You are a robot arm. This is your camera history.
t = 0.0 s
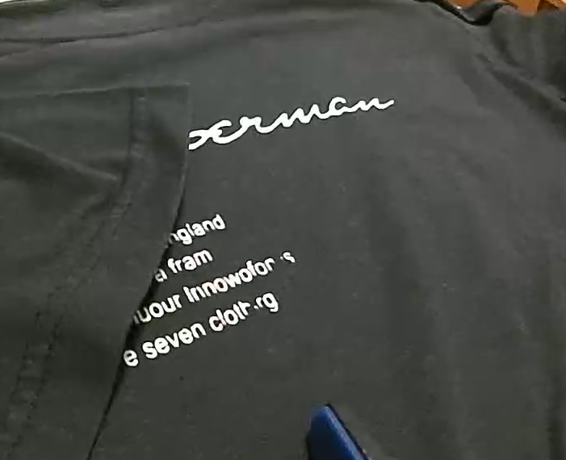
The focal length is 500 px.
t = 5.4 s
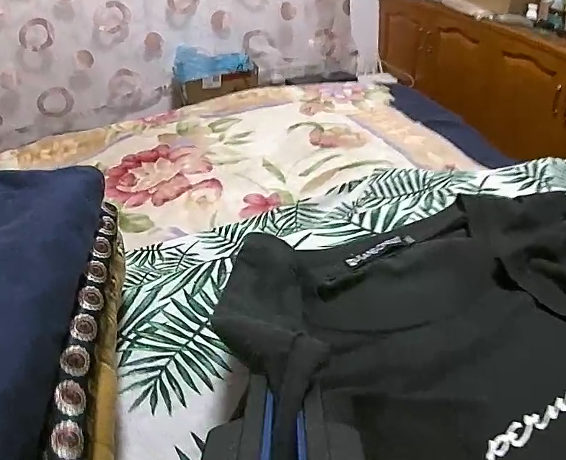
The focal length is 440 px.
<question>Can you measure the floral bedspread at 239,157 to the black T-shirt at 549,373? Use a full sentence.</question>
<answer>Going straight from the floral bedspread at 239,157 to the black T-shirt at 549,373 covers 0.854 metres.</answer>
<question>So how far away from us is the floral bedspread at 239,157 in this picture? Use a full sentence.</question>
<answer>The distance between the lens and the floral bedspread at 239,157 is 0.999 metres.</answer>
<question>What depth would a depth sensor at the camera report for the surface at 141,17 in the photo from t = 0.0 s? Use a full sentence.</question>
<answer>The surface at 141,17 in the photo from t = 0.0 s sits 0.248 metres from the camera.</answer>
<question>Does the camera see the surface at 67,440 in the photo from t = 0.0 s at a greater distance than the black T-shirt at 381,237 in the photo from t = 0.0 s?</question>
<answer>no</answer>
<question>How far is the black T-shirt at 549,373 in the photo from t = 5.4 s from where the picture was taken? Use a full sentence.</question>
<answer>The distance between the lens and the black T-shirt at 549,373 in the photo from t = 5.4 s is 0.223 metres.</answer>
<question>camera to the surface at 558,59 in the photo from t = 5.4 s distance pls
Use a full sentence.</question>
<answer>The z-distance from the camera to the surface at 558,59 in the photo from t = 5.4 s is 1.164 metres.</answer>
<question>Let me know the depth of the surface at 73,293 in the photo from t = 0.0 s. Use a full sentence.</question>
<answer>From where the picture was taken, the surface at 73,293 in the photo from t = 0.0 s is about 0.123 metres away.</answer>
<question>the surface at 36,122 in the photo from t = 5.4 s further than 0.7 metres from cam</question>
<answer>yes</answer>
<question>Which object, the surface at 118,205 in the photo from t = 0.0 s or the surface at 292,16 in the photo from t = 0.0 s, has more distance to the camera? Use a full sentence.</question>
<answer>Of the surface at 118,205 in the photo from t = 0.0 s and the surface at 292,16 in the photo from t = 0.0 s, the camera is farther from the surface at 292,16 in the photo from t = 0.0 s.</answer>
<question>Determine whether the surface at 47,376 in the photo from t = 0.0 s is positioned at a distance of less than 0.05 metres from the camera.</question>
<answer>no</answer>
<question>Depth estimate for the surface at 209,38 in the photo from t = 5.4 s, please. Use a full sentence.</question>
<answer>The scene depth at the surface at 209,38 in the photo from t = 5.4 s is 1.737 metres.</answer>
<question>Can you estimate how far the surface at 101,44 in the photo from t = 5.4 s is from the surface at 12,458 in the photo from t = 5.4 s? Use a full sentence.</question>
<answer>The surface at 101,44 in the photo from t = 5.4 s lies at a distance from the surface at 12,458 in the photo from t = 5.4 s of about 1.803 metres.</answer>
